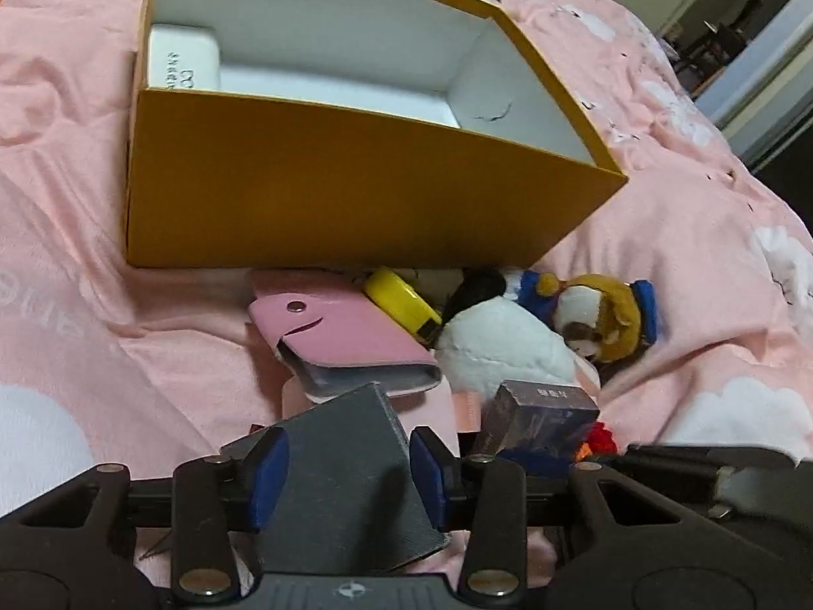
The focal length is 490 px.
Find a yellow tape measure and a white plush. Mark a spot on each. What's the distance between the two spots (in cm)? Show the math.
Yellow tape measure: at (402, 295), depth ≈ 26.7 cm
White plush: at (507, 344), depth ≈ 25.2 cm
Gap across the image ≈ 6.1 cm
Depth gap = 26.7 − 25.2 = 1.5 cm
Distance = √(gap across the image² + depth gap²) = √(6.1² + 1.5²) = 6.3 cm
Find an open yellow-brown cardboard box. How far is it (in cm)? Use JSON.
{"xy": [349, 187], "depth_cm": 22.0}
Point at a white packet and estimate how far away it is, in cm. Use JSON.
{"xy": [185, 59], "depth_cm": 28.2}
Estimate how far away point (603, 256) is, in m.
0.323
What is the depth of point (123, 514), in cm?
8.0
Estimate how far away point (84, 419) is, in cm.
13.6
